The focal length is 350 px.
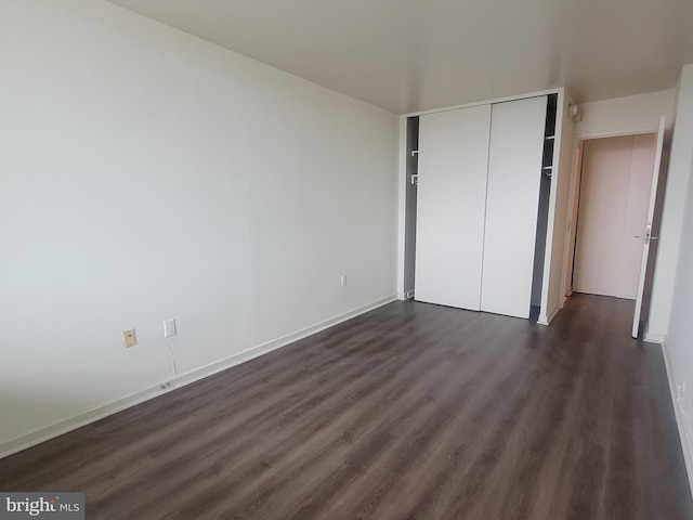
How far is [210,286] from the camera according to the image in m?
2.63

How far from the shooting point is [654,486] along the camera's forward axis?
63.9 inches

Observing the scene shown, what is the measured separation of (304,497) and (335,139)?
305 cm

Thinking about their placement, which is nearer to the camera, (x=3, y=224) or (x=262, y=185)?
(x=3, y=224)

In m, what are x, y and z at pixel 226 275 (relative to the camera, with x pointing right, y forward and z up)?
(-0.93, 2.73, -0.12)

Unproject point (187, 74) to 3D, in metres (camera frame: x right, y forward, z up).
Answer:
(-1.07, 2.37, 1.25)

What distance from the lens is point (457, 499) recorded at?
5.12ft

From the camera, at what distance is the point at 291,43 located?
8.15ft

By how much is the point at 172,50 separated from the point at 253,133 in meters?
0.74

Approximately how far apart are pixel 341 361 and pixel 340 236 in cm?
138

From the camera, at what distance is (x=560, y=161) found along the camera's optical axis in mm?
3588

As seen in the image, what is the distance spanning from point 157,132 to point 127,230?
0.65m

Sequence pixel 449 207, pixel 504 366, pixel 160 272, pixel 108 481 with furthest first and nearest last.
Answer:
pixel 449 207
pixel 504 366
pixel 160 272
pixel 108 481

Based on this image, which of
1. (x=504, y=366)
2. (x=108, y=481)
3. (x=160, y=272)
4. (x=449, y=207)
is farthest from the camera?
(x=449, y=207)

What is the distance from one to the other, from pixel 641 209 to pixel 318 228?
14.0 ft

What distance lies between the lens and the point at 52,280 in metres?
1.90

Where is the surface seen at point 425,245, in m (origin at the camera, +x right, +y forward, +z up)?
(1.02, 4.58, 0.19)

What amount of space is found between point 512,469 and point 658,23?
9.05 feet

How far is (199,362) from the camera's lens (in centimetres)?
263

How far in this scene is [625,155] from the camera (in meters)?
4.68

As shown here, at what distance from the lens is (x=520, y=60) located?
276 centimetres

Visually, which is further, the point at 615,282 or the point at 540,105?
the point at 615,282

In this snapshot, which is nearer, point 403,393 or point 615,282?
point 403,393
